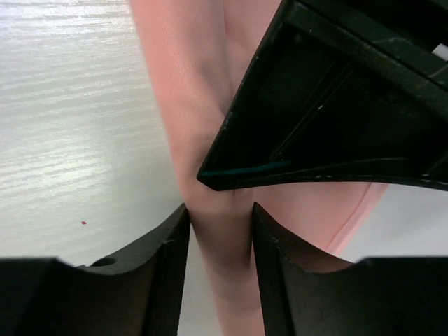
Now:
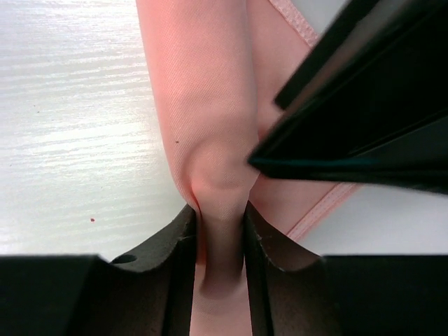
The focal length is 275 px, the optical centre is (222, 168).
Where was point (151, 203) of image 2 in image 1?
[146, 198]
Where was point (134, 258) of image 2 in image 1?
on the gripper
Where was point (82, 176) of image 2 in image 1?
[71, 176]
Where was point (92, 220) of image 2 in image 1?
[84, 223]
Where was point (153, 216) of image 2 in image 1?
[149, 212]
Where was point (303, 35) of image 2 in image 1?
hidden
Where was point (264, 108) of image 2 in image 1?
hidden
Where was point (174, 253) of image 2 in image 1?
on the gripper
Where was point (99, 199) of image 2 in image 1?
[90, 200]
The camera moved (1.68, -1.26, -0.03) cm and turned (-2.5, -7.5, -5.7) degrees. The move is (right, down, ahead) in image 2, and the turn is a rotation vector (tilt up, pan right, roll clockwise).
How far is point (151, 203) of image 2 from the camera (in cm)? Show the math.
Same point in image 1: (146, 198)
Lens distortion: small
Without the rotation = (146, 198) rotated by (2.5, 7.5, 5.7) degrees = (182, 180)
Disparity in x = 182 - 151 = 31 px
Pixels from centre = 182 - 222 = -40 px
Depth = (focal length * move right - pixels from centre * move ahead) / disparity = (275 * 1.68 - (-40) * (-0.03)) / 31 = (462 - 1.2) / 31 = 460.8 / 31 = 14.9 cm
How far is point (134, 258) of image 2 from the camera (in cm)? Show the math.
Same point in image 1: it moves with the camera, so can't triangulate
Depth by eye ~ 7.6 cm
